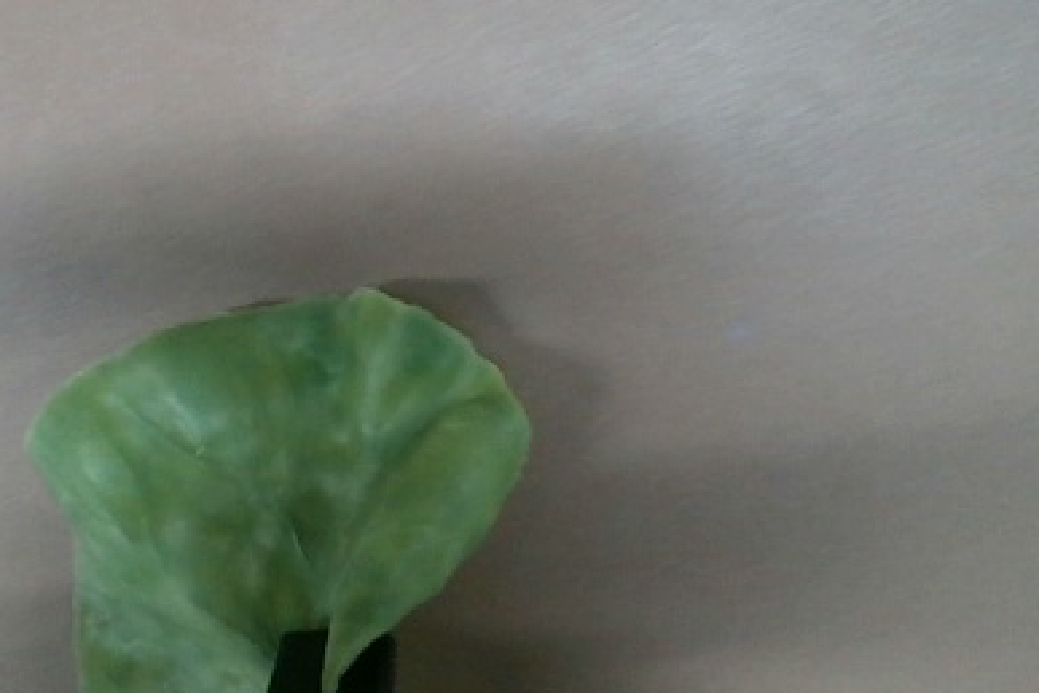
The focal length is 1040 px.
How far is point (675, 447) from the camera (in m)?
0.165
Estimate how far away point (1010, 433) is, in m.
0.159
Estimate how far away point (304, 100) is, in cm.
16.2
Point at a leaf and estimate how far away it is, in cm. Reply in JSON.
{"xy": [288, 466], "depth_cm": 15.6}
